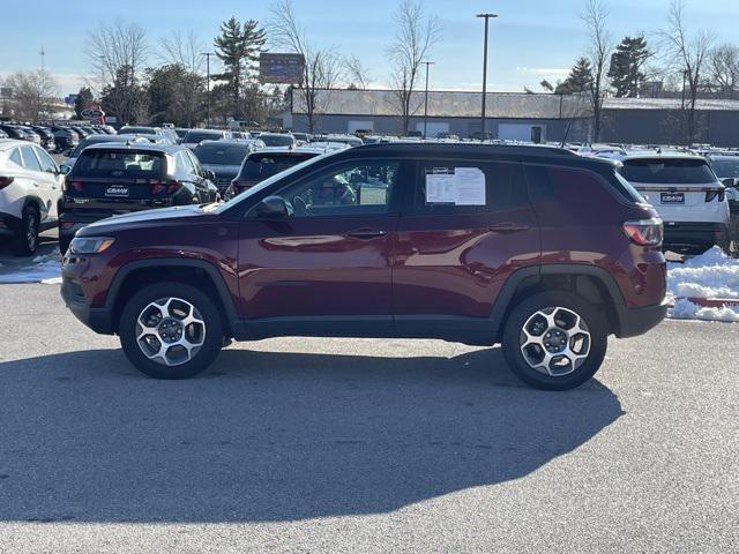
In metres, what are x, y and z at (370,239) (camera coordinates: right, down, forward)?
(0.00, -0.28, 7.00)

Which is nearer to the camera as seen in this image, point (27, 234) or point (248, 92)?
point (27, 234)

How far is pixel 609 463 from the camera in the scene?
18.2 feet

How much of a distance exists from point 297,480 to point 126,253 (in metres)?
2.75

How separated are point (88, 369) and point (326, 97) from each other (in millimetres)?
65471

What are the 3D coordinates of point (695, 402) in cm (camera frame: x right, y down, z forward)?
(240, 92, 688)

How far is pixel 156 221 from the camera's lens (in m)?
7.22

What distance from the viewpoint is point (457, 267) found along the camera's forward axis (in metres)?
6.98

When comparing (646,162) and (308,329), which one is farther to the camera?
(646,162)

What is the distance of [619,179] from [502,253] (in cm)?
115

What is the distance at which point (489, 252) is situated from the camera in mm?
6973

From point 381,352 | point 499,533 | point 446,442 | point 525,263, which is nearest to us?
point 499,533

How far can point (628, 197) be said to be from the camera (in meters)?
7.19

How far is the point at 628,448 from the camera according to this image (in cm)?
582

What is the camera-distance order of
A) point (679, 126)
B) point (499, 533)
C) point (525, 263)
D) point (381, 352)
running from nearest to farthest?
point (499, 533)
point (525, 263)
point (381, 352)
point (679, 126)

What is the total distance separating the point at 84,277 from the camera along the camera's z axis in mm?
7219

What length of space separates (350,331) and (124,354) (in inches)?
85.2

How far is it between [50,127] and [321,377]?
6084cm

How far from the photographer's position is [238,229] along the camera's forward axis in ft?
23.2

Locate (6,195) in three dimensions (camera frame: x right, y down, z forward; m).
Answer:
(-5.13, -1.15, 13.22)

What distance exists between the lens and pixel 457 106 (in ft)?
257

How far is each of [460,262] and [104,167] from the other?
306 inches

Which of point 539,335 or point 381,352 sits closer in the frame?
point 539,335
